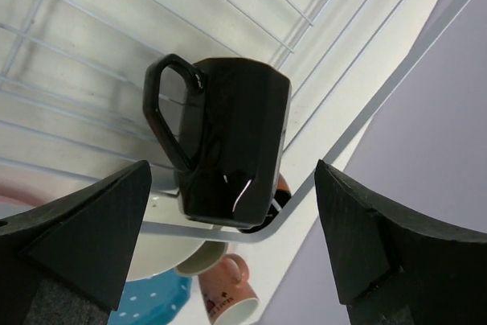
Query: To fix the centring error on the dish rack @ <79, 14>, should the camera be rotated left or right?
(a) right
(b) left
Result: b
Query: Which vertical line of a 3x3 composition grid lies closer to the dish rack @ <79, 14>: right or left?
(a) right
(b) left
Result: b
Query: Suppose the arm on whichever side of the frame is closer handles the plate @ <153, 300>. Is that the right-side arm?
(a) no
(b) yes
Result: a
